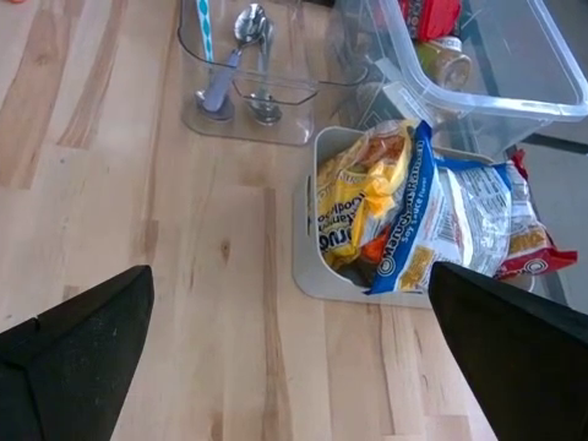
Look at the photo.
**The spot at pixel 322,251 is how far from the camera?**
32.5 cm or so.

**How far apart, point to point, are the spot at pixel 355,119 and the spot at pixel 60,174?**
It's about 30.5 cm.

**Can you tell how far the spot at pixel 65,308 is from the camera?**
It's roughly 7.5 cm from the lens.

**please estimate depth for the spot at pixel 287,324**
34.9 cm.

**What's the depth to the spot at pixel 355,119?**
The camera is 44.9 cm from the spot at pixel 355,119.

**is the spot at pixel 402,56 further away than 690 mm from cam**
No

